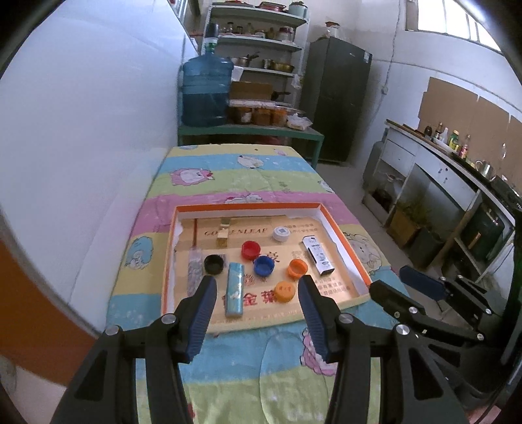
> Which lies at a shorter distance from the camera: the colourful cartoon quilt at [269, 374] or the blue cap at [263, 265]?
colourful cartoon quilt
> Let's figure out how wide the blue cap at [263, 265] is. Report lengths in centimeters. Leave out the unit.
3.1
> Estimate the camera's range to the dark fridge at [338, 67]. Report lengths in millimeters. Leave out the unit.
1393
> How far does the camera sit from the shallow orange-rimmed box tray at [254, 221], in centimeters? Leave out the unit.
38.9
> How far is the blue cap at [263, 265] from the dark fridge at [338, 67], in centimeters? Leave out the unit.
213.5
